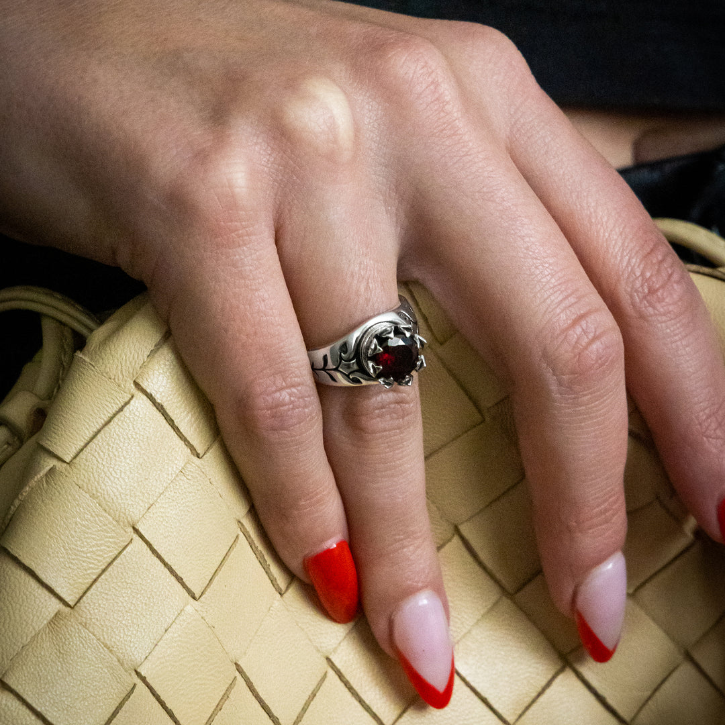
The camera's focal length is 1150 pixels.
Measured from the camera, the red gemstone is 18.9 cm away.
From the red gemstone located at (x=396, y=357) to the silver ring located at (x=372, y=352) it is 0.5 cm.
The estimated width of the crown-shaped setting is 1.0 cm.
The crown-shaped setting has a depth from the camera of 18.9 cm.
